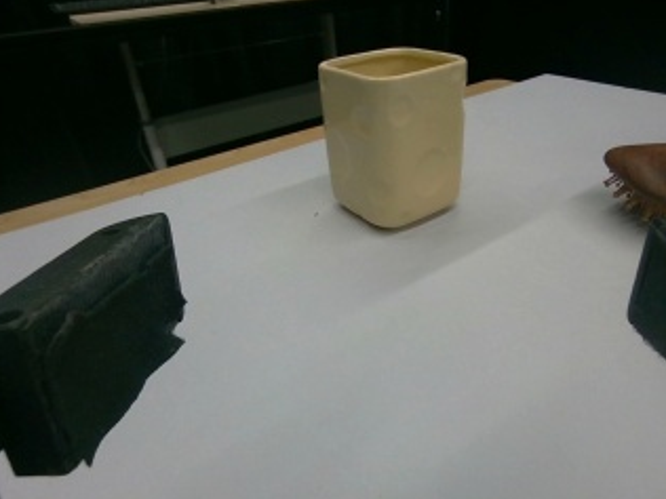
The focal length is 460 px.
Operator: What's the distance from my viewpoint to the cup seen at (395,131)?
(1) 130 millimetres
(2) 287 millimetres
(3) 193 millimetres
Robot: (2) 287 millimetres
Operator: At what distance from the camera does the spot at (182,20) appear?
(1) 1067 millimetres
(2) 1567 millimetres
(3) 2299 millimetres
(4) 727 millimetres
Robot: (1) 1067 millimetres
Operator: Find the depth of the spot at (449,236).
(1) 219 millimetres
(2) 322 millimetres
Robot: (2) 322 millimetres
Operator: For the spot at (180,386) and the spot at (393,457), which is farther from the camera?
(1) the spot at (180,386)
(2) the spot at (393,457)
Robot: (1) the spot at (180,386)
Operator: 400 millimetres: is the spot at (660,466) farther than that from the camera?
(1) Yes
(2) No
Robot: (2) No
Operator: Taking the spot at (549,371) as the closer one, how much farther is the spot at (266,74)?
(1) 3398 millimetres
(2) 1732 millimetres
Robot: (2) 1732 millimetres
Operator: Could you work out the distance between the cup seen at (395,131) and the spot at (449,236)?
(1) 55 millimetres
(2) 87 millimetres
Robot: (2) 87 millimetres
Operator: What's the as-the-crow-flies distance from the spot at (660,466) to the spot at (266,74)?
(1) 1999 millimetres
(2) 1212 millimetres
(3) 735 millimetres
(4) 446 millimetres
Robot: (1) 1999 millimetres
